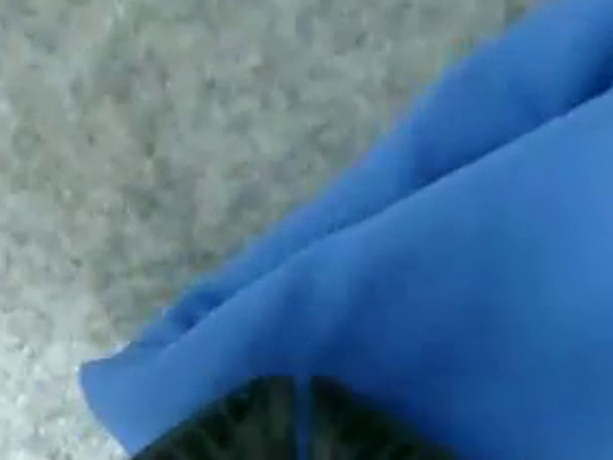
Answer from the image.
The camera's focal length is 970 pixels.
**What's the camera depth reading for pixel (350,78)? Roughly is fine.**
12 centimetres

**How far back from the lens is pixel (603,290)? Roughly is fine.**
11 centimetres

**Report the depth value at pixel (570,409). Roughly is fine.**
12 centimetres

**Quick check: how far is pixel (253,299) from pixel (570,409)? Roughly is fine.**
4 centimetres

